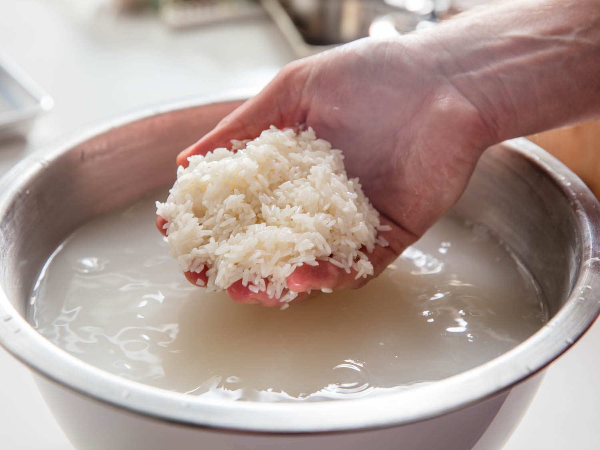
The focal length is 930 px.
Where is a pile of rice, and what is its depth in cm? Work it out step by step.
Position in the image: (268, 213)
Endpoints: (157, 213), (374, 209)
Span in the image = sqrt((374 - 157)**2 + (213 - 209)**2) = 217 px
True span ~ 10.5 cm
Distance from the camera = focal length * true span / span in the image = 930 * 10.5 / 217 = 45.0 cm
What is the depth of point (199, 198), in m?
0.45
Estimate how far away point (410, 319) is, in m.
0.47
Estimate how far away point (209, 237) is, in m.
0.45
